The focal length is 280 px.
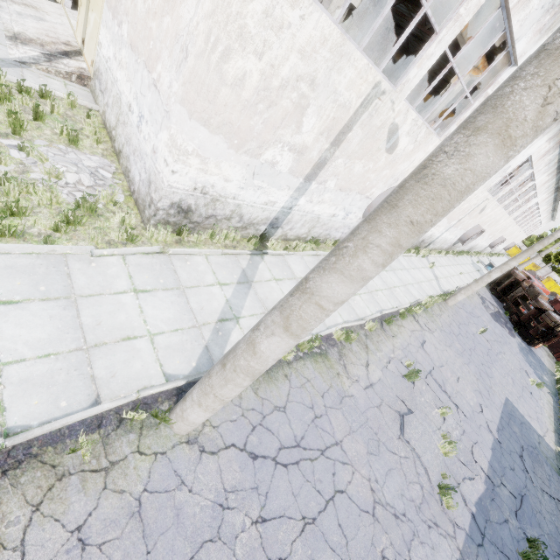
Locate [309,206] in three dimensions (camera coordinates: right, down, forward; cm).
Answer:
(97, -242, 929)

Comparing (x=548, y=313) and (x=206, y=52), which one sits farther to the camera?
(x=548, y=313)

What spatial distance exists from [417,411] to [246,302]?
610cm

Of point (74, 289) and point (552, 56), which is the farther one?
point (74, 289)

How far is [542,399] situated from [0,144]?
81.4 feet

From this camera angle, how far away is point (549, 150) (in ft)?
55.3

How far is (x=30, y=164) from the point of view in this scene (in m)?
6.05

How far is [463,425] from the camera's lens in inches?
366

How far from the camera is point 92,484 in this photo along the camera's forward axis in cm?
357

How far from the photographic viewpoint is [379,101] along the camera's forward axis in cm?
699

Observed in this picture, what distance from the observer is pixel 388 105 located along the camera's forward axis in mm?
7234

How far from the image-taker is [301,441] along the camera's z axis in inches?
221

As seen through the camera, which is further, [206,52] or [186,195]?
[186,195]

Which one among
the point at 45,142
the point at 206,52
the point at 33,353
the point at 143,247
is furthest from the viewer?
the point at 45,142

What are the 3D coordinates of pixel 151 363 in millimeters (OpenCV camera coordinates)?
(-2226, 1451, 4863)

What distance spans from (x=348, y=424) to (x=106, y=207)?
25.0ft

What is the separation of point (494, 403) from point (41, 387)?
1515 cm

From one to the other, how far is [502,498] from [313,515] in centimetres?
710

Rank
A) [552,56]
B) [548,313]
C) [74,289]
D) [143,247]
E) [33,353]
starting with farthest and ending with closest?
[548,313] > [143,247] > [74,289] > [33,353] > [552,56]

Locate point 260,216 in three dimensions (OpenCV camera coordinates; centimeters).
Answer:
(-59, -191, 843)

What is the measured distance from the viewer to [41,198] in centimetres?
550

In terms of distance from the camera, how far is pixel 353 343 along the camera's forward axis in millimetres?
8750

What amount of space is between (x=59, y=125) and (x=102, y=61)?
2.79 metres
